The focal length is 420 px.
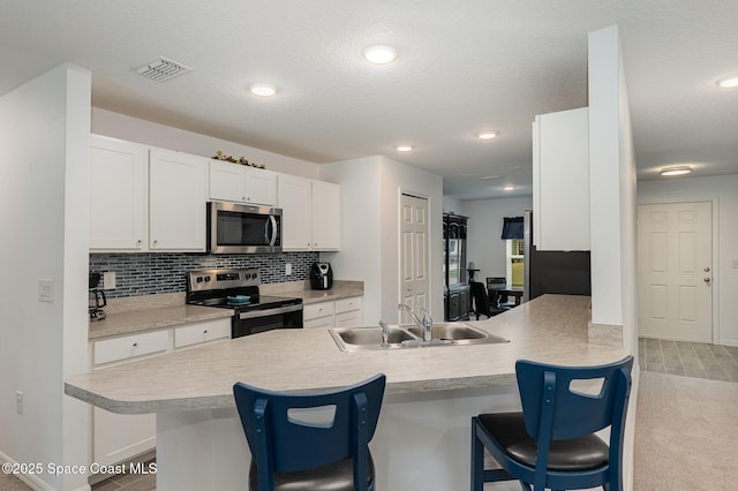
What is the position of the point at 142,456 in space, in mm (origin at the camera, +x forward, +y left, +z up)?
(2703, 1447, -1352)

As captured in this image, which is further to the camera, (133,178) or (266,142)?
(266,142)

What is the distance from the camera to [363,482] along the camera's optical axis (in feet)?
3.83

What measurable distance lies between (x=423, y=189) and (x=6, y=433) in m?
4.42

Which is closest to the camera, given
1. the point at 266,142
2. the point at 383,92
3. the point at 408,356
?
the point at 408,356

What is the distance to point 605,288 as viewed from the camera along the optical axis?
5.96ft

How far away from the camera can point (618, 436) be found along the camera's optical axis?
1.31m

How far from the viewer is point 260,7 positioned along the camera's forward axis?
1738 millimetres

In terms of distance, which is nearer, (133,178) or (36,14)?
(36,14)

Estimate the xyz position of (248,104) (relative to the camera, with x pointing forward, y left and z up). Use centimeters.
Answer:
(290, 83, 97)

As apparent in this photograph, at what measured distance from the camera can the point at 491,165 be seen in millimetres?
5102

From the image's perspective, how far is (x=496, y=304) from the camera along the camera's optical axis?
6922mm

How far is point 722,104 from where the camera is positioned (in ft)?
9.61

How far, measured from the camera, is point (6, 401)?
2670 millimetres

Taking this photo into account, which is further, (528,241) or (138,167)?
(528,241)

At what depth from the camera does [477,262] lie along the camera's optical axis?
8820 millimetres

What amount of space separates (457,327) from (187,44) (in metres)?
1.98

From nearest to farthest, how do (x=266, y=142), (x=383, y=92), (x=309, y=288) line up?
1. (x=383, y=92)
2. (x=266, y=142)
3. (x=309, y=288)

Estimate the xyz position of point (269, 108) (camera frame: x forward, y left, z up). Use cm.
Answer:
(300, 71, 97)

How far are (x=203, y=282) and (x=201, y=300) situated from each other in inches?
5.7

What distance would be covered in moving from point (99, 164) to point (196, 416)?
1.81m

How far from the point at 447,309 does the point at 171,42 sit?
19.0 ft

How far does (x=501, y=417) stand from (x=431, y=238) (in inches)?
160
